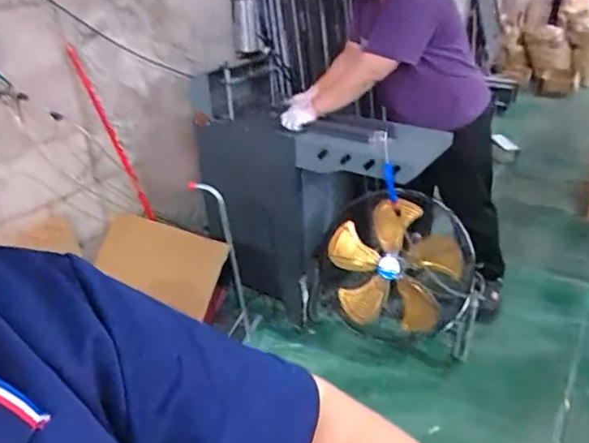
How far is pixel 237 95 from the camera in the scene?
168.1cm

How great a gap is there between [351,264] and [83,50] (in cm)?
107.3

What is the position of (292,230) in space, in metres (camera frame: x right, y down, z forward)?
(-0.007, 0.031, 1.705)

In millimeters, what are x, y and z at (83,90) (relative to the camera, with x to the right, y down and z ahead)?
(-633, -394, 1525)

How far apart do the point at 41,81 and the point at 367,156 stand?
99.3 centimetres

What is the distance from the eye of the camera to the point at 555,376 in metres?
1.587

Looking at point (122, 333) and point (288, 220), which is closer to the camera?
point (122, 333)

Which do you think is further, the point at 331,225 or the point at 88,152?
the point at 331,225

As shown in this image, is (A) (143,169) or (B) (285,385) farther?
(A) (143,169)

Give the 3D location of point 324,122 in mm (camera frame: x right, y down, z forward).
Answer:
(92, -299, 1524)

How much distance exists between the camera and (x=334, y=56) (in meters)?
1.728

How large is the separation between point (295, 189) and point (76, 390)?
144.3 cm

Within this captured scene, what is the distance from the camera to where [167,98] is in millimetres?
1744

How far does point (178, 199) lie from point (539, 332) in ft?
4.588

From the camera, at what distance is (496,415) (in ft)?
5.370

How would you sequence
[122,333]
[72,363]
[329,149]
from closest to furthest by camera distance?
[72,363], [122,333], [329,149]

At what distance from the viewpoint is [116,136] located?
1.594 meters

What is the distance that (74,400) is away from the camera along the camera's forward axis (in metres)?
0.194

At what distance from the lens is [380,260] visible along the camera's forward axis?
164.6 cm

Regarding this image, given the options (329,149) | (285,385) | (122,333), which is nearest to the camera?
(122,333)

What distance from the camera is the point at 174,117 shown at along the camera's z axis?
1.765 metres

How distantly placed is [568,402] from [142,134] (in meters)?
1.637

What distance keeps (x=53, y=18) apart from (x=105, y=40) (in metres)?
0.147
